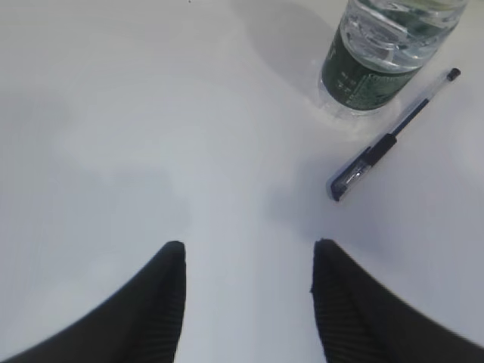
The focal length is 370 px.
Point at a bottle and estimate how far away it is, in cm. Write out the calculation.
Position in the image: (386, 38)
Endpoints: (339, 25), (426, 61)
Size in the image = √((426 - 339)² + (61 - 25)²) = 94 px
Physical size ≈ 5.5 cm
Depth = focal length × physical size / size in the image = 370 × 5.5 / 94 = 21.6 cm
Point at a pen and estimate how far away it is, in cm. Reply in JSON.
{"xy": [370, 156], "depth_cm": 29.1}
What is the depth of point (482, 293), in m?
0.271
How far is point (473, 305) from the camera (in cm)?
26.9
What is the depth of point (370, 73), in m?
0.232
